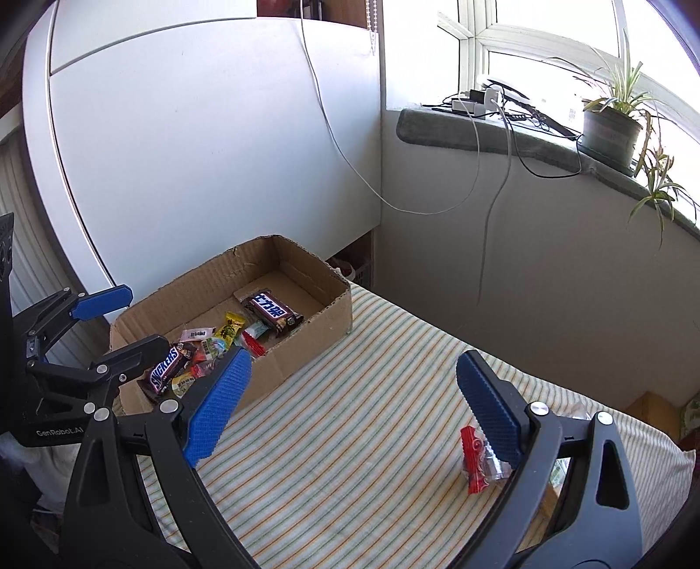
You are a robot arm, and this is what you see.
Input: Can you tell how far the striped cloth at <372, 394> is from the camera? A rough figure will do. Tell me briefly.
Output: 240 mm or so.
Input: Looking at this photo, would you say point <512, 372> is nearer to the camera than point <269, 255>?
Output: yes
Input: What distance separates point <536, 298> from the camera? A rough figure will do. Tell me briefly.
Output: Estimated at 501 mm.
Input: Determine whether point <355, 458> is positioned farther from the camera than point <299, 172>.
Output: no
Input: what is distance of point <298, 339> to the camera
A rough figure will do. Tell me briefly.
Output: Point <298, 339> sits about 229 mm away.
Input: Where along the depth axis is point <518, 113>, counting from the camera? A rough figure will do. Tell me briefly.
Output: 650 mm from the camera.
